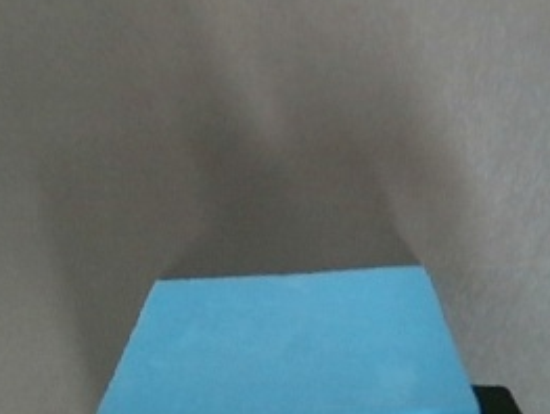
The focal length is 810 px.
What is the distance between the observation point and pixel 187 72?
16.8cm

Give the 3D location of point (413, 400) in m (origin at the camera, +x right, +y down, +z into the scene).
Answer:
(0.022, 0.030, 0.131)

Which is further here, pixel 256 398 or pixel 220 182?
pixel 220 182

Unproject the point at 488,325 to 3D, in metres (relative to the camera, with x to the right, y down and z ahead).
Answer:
(0.047, 0.026, 0.183)

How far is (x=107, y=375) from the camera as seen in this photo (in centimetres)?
19.0

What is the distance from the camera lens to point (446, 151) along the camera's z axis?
0.171m

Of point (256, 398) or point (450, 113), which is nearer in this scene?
point (256, 398)

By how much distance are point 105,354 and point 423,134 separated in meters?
0.087

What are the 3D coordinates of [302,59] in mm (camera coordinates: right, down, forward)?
(6, -31, 167)

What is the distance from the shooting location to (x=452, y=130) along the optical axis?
0.170m

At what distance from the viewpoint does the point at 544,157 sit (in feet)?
0.561

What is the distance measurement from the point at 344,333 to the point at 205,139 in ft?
0.165

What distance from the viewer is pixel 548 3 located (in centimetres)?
16.1

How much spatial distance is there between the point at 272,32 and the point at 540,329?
88 millimetres

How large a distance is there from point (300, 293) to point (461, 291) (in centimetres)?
3.7

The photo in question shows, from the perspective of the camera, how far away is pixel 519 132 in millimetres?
169

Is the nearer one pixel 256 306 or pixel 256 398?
pixel 256 398

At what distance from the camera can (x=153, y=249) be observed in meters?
0.181

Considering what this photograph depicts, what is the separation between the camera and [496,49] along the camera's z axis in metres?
0.164

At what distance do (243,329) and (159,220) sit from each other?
3.5 centimetres
